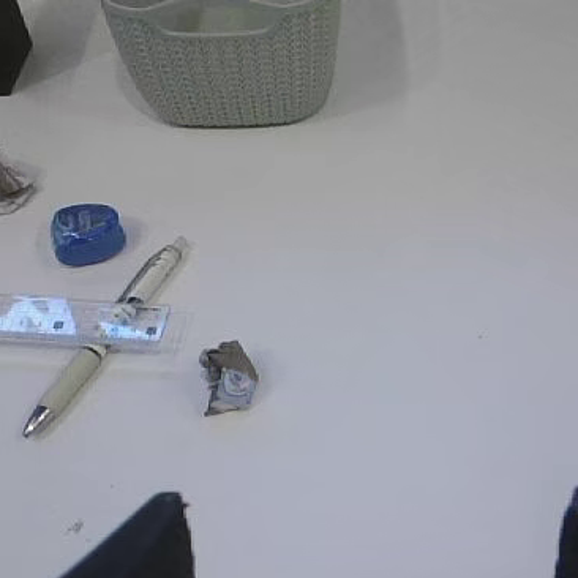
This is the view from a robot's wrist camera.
Lining up the fingers on the basket near 209,62 means moving them 0.09 m to the left and 0.03 m up.
Relative to the end effector, the blue sharpener falls on the left.
The forward distance from the fingertips along the gripper's axis to the basket near 209,62 is 0.43 m.
In the gripper's forward direction, the gap from the tips to the ruler measures 0.29 m.
Centering the tool tip on the ruler calls for a sideways translation of 0.18 m to the left.
